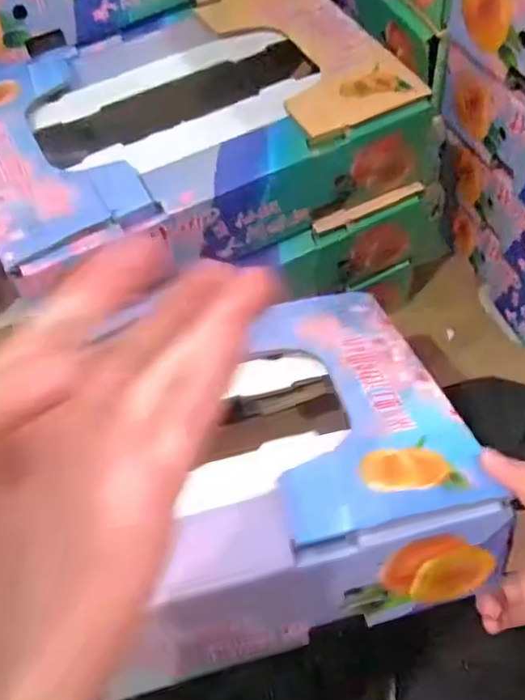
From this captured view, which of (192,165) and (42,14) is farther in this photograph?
(42,14)

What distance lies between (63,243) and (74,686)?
15.80 inches

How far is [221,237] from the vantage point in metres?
0.582

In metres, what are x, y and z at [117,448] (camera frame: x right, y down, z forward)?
(-0.046, 0.032, 0.198)

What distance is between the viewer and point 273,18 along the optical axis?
26.14 inches

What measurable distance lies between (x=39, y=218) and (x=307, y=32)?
0.324 meters

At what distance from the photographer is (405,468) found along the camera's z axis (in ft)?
1.181

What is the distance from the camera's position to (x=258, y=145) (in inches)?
21.88

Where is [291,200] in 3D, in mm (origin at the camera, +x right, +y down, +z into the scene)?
(28, -135, 592)

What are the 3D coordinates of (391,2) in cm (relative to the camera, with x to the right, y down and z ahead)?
(14.3, -37.5, 72.1)

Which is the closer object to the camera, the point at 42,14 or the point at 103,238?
the point at 103,238

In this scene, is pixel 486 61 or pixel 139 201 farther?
pixel 486 61

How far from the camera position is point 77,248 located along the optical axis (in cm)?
51.5

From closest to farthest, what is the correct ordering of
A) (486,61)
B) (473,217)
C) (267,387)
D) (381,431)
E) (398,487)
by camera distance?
(398,487), (381,431), (267,387), (486,61), (473,217)

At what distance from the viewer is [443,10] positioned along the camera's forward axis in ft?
2.101

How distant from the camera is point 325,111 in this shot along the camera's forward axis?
574 millimetres

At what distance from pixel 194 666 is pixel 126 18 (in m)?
0.630

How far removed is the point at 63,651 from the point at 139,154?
46.9 cm

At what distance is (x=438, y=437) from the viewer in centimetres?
38.2

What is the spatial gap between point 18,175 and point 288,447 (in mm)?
348

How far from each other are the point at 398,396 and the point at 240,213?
244mm

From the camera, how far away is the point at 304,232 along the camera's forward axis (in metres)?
0.629

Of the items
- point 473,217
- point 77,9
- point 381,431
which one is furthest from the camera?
point 473,217
